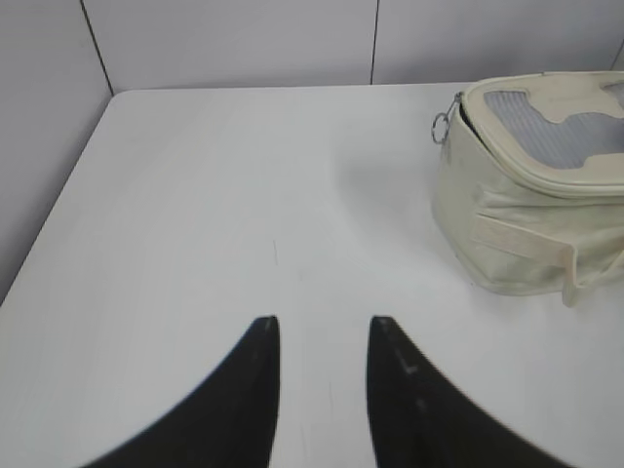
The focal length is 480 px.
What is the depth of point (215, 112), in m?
0.682
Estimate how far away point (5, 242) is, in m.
0.487
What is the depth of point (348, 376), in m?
0.387
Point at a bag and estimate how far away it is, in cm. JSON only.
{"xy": [526, 214], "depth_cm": 39.2}
